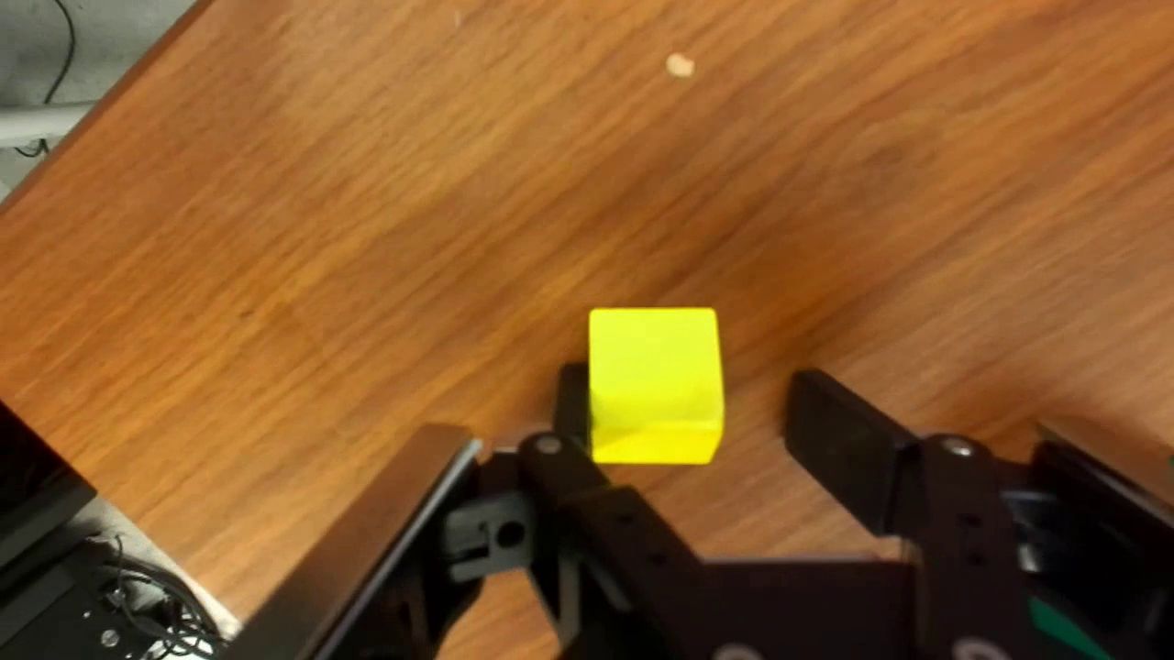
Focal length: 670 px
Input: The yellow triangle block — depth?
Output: Maybe 154 millimeters.
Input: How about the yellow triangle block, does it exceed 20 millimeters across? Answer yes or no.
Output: yes
